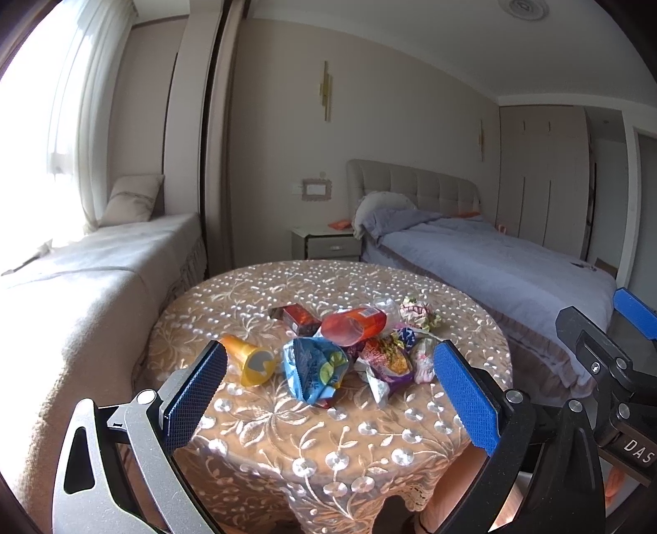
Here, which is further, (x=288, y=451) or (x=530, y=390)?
(x=530, y=390)

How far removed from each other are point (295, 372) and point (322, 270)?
506 mm

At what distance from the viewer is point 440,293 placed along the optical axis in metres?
0.640

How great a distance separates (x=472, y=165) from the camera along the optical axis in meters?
2.722

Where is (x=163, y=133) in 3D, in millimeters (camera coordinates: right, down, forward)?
(-1050, -863, 1215)

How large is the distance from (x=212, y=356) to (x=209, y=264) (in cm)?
158.7

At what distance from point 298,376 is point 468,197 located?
123.16 inches

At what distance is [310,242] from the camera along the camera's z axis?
71.46 inches

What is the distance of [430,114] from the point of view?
2294 mm

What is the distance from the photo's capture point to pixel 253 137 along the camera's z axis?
5.793ft

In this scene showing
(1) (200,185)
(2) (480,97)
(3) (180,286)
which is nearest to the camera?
(3) (180,286)

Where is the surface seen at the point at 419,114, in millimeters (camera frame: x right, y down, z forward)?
(959, -1628, 2248)

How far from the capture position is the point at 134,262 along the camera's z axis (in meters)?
0.432

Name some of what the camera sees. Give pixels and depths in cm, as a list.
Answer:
- round table (327, 445): 22.2 cm
- red box (300, 317): 42.5 cm
- purple wrapper (385, 362): 30.6 cm
- crumpled wrapper (419, 315): 43.8 cm
- yellow cup (249, 359): 29.8 cm
- orange plastic bottle (354, 326): 29.6 cm

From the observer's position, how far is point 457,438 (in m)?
0.213

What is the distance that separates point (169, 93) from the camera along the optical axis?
1.127 meters

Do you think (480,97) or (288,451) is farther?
(480,97)

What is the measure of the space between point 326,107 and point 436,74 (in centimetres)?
159.0
